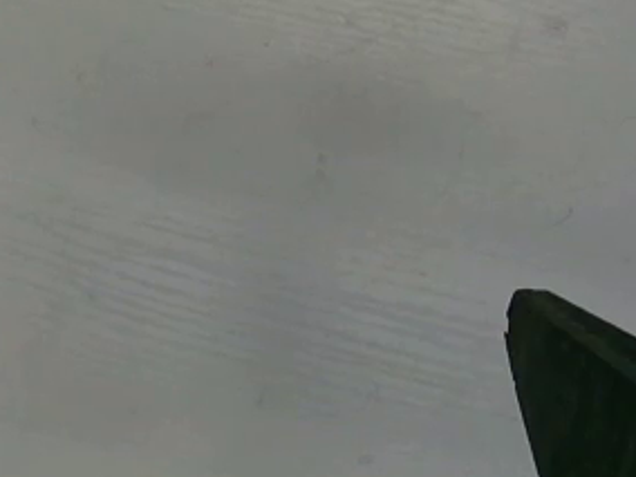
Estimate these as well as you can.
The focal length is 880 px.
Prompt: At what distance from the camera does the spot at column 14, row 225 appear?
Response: roughly 0.272 metres

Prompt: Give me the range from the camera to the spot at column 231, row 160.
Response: roughly 0.270 metres

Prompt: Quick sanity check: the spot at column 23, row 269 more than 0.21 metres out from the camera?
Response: yes

